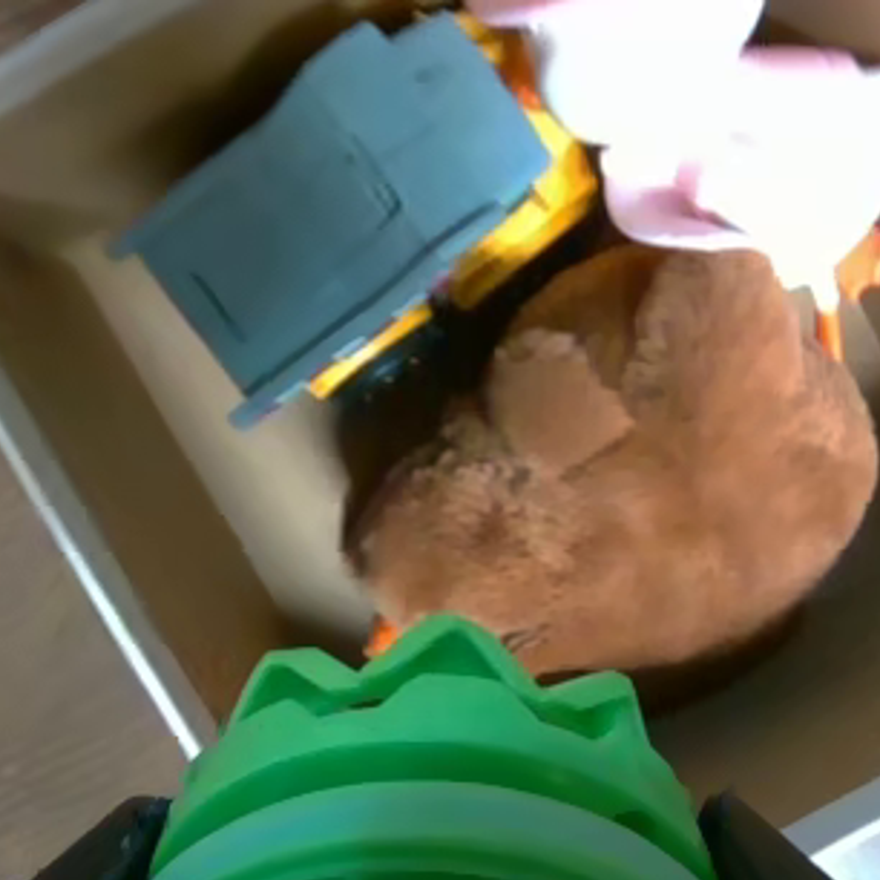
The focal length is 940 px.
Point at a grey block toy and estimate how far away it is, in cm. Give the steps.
Pixel: (314, 228)
Endpoints: (187, 319), (495, 79)
Size in the image = √((495 - 187)² + (319 - 79)²) = 390 px
Real size ≈ 7.5 cm
Depth = focal length · real size / size in the image = 940 · 7.5 / 390 = 18.1 cm
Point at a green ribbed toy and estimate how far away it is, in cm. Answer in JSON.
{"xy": [429, 864], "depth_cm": 6.5}
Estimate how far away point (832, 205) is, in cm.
18.8
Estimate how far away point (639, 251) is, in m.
0.189
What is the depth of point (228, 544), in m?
0.245
